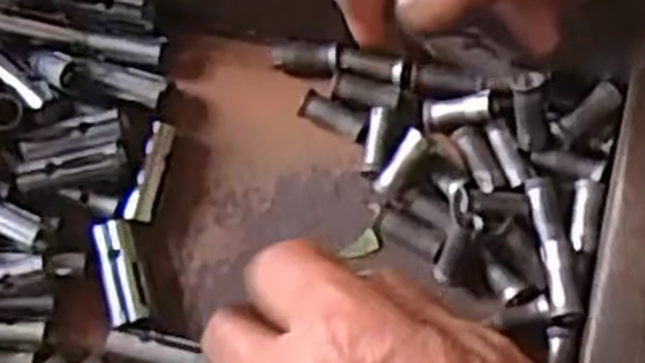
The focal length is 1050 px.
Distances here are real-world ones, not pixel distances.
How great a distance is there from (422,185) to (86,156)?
116 millimetres

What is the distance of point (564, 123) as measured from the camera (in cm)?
34.6

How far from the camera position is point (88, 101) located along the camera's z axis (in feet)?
1.24

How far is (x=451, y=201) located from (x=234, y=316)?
8.9 cm

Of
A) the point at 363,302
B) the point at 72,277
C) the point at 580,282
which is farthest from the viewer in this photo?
the point at 72,277

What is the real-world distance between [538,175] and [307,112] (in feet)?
0.28

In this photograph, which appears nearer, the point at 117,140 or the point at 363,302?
the point at 363,302

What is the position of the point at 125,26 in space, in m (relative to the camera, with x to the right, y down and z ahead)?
(-0.073, -0.058, 0.390)

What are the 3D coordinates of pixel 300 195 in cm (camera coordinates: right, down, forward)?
(-0.8, 0.5, 37.3)

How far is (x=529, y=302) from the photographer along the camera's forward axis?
34.0cm

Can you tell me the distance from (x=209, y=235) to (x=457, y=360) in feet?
0.46

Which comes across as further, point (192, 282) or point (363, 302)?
point (192, 282)

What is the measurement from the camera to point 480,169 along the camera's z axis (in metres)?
0.35

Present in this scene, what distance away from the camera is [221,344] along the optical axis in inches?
11.77

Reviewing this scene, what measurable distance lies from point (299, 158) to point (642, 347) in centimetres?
14.2

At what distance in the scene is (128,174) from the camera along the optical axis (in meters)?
0.37

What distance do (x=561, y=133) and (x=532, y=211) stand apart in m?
0.03

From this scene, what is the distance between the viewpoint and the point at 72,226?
0.37 metres

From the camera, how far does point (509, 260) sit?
1.126ft

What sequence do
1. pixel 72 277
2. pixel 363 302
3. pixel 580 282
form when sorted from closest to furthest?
pixel 363 302 < pixel 580 282 < pixel 72 277

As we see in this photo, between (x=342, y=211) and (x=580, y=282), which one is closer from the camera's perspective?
(x=580, y=282)

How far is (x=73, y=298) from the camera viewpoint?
0.37m

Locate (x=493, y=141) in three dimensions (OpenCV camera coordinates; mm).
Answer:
(59, -14, 356)
